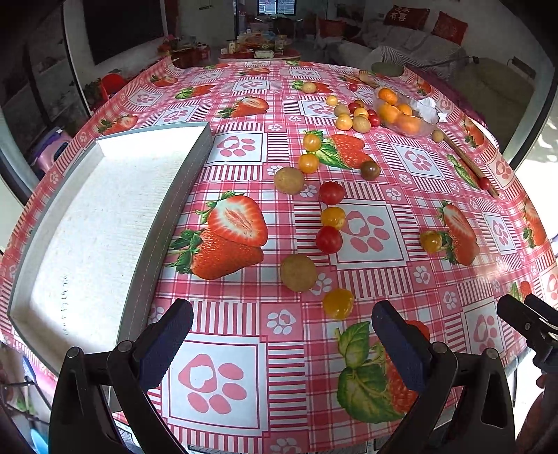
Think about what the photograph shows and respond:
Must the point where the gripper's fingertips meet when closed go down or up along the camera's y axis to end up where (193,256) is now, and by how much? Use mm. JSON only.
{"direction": "up", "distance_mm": 21}

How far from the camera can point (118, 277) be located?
0.477 ft

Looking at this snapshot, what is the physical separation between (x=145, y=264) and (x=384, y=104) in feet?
1.183

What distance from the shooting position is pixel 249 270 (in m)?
0.161

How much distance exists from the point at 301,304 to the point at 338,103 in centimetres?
35.7

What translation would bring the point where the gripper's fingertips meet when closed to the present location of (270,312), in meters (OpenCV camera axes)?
(-0.007, 0.016, 0.015)

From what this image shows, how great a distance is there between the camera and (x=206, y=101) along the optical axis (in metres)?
0.323

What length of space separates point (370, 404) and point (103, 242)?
0.270 meters

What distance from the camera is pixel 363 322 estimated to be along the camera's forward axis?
0.465 feet

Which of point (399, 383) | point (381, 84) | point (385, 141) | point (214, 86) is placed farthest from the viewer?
point (381, 84)

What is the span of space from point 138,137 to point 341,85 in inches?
17.25

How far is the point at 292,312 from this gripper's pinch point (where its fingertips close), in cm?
2.4

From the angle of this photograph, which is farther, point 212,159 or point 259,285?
point 212,159

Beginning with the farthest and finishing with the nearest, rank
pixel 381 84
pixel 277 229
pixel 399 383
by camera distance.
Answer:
pixel 381 84 → pixel 277 229 → pixel 399 383

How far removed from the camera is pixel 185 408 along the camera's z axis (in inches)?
4.05

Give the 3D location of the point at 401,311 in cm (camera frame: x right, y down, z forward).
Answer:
(9.6, 5.7, 14.6)

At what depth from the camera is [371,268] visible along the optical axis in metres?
0.165

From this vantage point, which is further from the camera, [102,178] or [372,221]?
[102,178]

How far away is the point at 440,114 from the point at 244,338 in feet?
1.719

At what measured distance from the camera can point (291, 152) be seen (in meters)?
0.237

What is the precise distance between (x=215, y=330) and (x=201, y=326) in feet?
0.035

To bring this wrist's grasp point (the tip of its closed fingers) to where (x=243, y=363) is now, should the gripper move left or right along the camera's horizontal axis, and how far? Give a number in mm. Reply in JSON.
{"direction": "left", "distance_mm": 25}

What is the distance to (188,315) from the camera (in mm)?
98

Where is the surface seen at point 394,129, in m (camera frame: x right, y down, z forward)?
(0.181, -0.175, 0.278)

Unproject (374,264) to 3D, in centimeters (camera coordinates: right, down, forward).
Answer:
(7.8, 2.1, 16.7)

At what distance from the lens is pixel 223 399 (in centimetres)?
11.1

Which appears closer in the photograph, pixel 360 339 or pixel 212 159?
pixel 360 339
